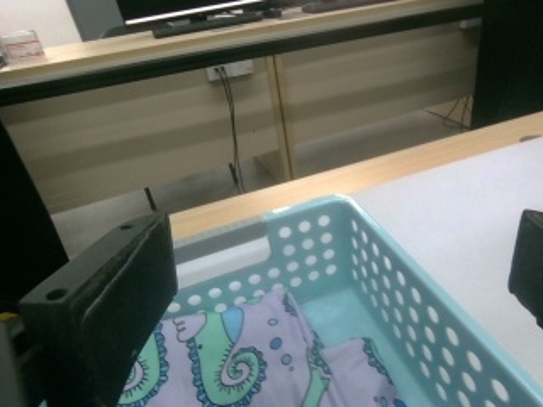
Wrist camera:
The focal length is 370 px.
- Who's closer to the camera, the printed cloth at (235, 360) or point (360, 165)?
= printed cloth at (235, 360)
- Determine whether point (363, 82) is positioned at a distance of less than 78 cm from the camera.
= No
- Work out which of point (121, 27) and point (107, 43) is closer to the camera.
= point (107, 43)
- Point (184, 253) and point (489, 41): which of them is farther from the lens?
= point (489, 41)
- I'd like the distance from the camera to point (401, 380). Use centimeters.
= 22.6
